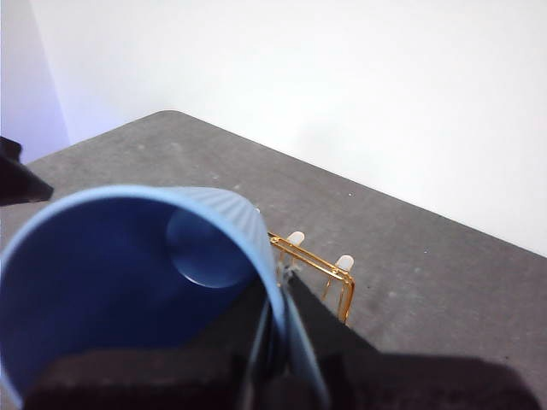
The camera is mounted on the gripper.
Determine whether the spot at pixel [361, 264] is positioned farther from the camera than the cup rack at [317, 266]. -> Yes.
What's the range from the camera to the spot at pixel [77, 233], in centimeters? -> Its depth is about 13.3 cm.
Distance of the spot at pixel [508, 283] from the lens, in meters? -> Estimated at 0.699 m.
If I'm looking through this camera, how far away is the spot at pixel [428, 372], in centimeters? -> Around 5.6 cm.
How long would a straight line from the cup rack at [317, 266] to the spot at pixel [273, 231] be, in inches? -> The distance is about 11.4 in.
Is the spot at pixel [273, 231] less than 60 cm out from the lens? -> No.
